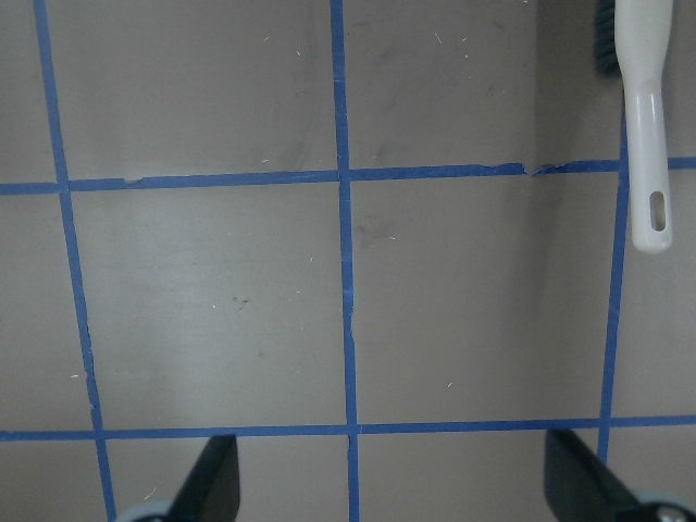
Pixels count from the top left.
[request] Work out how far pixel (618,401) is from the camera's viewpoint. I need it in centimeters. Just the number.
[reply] 47.2
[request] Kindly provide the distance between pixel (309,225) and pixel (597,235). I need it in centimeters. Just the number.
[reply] 25.1
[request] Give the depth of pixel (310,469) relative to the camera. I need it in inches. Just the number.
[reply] 19.4
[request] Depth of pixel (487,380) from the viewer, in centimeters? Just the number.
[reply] 47.0
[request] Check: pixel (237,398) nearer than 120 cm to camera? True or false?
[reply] True.
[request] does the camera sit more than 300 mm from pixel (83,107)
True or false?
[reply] True.
